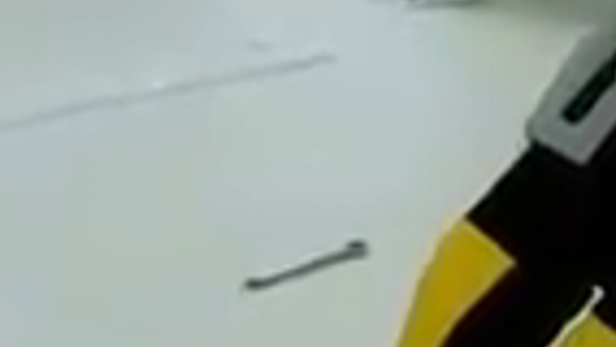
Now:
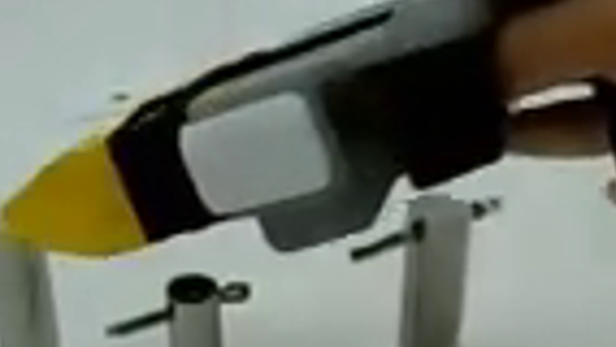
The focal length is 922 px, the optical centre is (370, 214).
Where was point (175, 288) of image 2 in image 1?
out of view
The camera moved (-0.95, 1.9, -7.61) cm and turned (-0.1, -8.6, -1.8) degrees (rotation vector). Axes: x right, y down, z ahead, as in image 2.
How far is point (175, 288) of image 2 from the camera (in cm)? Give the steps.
In image 1: out of view, so can't triangulate
Depth ≈ 22.7 cm
